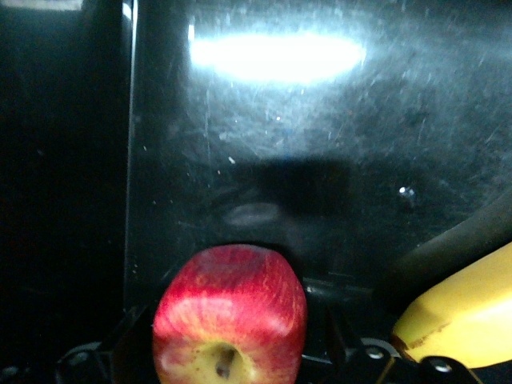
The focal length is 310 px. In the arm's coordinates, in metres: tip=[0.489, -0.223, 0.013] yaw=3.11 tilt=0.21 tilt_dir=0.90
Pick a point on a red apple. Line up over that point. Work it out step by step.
Red apple: at (230, 316)
Where the gripper would land: (239, 312)
Error right in the picture ≈ 0.006 m (measured parallel to the ground, though from here the point appears left of the landing spot)
Error up in the picture ≈ 0.027 m
Picture right, in the arm's axes = (cos(yaw), sin(yaw)) = (cos(3.11), sin(3.11)) = (-1.000, 0.032)
Picture up, in the arm's axes = (-sin(yaw), cos(yaw)) = (-0.032, -1.000)
Move = error right × picture right + error up × picture up = 0.006 × (-1.000, 0.032) + 0.027 × (-0.032, -1.000) = (-0.007, -0.027) m
Goal = tip + move = (0.489, -0.223) + (-0.007, -0.027) = (0.482, -0.250) m
Distance to move = √((-0.007)² + (-0.027)²) = 0.028 m
Lined up already (within 0.02 m)? 0.028 ≥ 0.02, so no
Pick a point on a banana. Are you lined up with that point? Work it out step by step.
Banana: at (464, 313)
Where the gripper would land: (239, 312)
Error right in the picture ≈ 0.107 m
Error up in the picture ≈ 0.012 m
Picture right, in the arm's axes = (cos(yaw), sin(yaw)) = (cos(3.11), sin(3.11)) = (-1.000, 0.032)
Picture up, in the arm's axes = (-sin(yaw), cos(yaw)) = (-0.032, -1.000)
Move = error right × picture right + error up × picture up = 0.107 × (-1.000, 0.032) + 0.012 × (-0.032, -1.000) = (-0.107, -0.009) m
Goal = tip + move = (0.489, -0.223) + (-0.107, -0.009) = (0.382, -0.232) m
Distance to move = √((-0.107)² + (-0.009)²) = 0.107 m
Lined up (within 0.02 m)? 0.107 ≥ 0.02, so no
